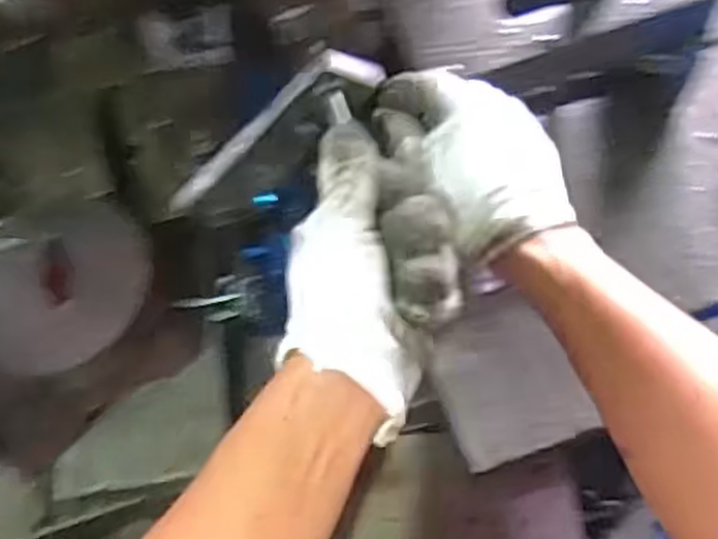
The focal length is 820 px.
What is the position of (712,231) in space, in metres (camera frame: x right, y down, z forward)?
(0.250, -0.027, 0.593)

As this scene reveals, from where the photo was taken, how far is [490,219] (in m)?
0.39

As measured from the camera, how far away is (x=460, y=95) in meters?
0.41

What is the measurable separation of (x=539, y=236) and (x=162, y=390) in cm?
24.7

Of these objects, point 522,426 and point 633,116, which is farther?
point 633,116

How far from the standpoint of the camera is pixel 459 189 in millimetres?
396

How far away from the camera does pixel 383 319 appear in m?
0.34

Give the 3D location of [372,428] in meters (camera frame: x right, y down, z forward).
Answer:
(0.005, 0.065, 0.334)

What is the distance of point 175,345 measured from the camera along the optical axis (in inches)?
19.41

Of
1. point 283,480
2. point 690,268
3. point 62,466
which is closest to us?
point 283,480

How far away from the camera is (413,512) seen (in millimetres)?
593

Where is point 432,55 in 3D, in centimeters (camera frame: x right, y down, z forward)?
(4.5, -13.3, 51.6)

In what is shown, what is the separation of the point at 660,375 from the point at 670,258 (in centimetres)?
27.3

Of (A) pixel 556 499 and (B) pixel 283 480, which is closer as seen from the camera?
(B) pixel 283 480

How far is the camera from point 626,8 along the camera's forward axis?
0.51 m

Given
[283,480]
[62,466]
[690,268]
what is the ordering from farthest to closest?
1. [690,268]
2. [62,466]
3. [283,480]

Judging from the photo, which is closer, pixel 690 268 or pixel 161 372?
pixel 161 372

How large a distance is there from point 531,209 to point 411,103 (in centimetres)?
10.0

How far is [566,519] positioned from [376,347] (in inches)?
13.52

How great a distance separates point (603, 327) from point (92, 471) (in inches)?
12.13

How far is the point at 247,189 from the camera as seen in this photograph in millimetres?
475

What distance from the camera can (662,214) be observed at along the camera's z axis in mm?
604

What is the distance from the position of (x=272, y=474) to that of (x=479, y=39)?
311 mm
